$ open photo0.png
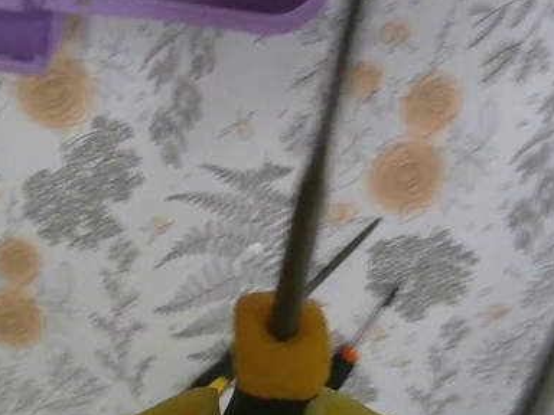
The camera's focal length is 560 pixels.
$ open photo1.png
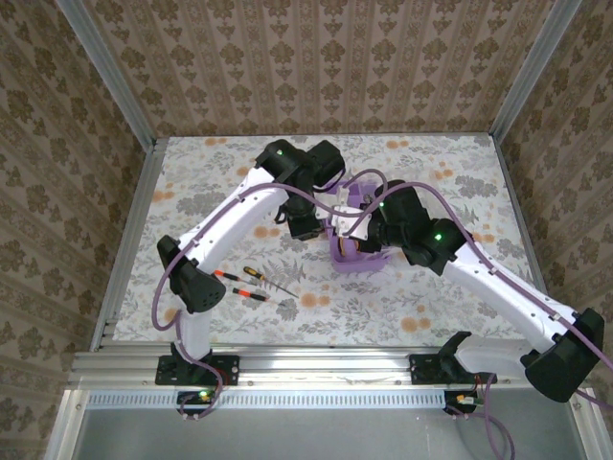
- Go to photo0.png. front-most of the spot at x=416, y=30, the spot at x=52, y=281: The spot at x=416, y=30
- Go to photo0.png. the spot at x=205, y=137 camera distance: 30 centimetres
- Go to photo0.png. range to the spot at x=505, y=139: 30 centimetres
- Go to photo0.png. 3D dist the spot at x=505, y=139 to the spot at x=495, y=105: 2 centimetres
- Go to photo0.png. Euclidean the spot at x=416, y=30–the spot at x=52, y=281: 25 centimetres
